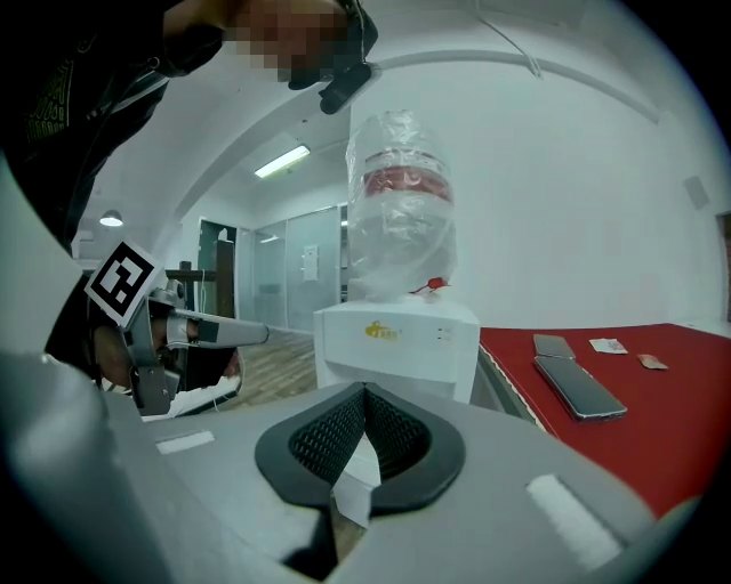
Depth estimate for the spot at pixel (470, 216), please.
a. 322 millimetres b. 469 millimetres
b.
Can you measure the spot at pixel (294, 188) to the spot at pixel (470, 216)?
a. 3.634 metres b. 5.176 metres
a.
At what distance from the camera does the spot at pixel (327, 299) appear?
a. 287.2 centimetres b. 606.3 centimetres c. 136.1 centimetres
a.
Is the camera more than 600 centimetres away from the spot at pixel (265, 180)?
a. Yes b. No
b.
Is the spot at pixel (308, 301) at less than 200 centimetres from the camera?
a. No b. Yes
a.
